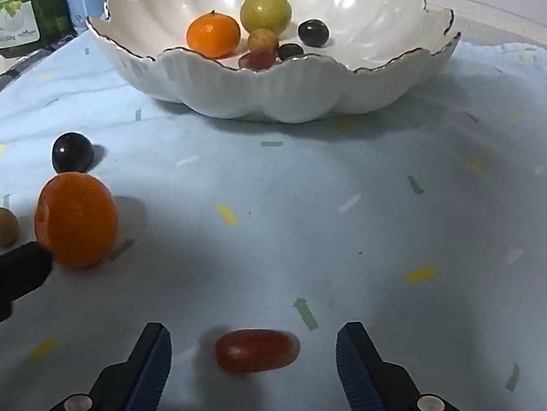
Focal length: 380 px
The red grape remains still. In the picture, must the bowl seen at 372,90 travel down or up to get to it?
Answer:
down
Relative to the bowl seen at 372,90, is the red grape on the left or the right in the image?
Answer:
left
